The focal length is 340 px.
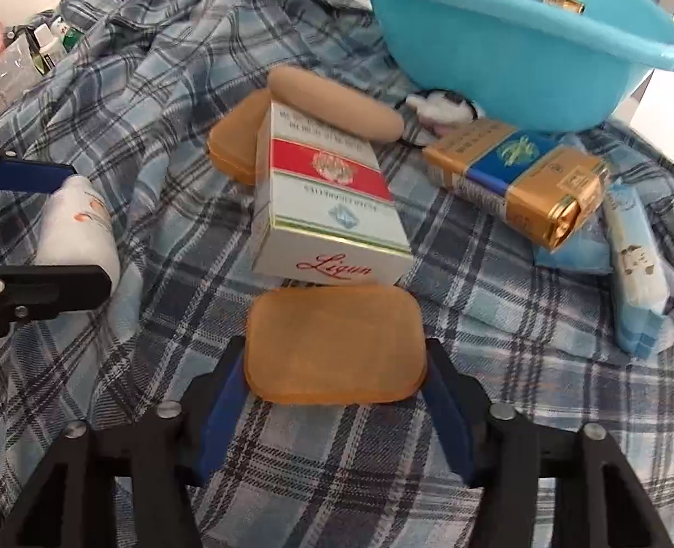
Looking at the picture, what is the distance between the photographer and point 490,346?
0.421 ft

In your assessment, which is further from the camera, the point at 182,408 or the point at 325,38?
the point at 325,38

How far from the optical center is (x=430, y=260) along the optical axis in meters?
0.14

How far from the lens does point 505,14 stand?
4.00 inches

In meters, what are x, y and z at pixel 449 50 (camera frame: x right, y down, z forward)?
(0.069, -0.133, 0.164)

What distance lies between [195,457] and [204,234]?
0.12 metres

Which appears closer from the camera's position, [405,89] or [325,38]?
[405,89]

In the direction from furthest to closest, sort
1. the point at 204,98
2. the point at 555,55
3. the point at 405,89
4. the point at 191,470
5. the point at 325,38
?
the point at 325,38, the point at 405,89, the point at 204,98, the point at 555,55, the point at 191,470

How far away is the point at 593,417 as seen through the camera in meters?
0.11

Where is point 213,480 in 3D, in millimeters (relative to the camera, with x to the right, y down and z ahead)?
(-45, 77, 102)

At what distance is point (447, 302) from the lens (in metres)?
0.14

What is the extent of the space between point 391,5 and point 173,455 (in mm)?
246

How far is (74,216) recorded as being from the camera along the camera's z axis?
0.10 meters

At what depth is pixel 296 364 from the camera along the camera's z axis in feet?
0.35

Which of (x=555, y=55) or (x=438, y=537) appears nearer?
(x=438, y=537)

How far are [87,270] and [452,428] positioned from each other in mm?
128

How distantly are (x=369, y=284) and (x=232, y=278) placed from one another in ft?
0.21

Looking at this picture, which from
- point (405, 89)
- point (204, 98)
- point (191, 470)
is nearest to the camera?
point (191, 470)

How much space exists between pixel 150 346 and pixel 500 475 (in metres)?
0.14

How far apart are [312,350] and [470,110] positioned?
17.0 centimetres

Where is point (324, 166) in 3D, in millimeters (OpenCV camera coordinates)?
(-5, -43, 131)

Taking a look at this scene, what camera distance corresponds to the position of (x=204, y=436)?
0.07 m

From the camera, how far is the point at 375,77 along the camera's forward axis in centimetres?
24.3
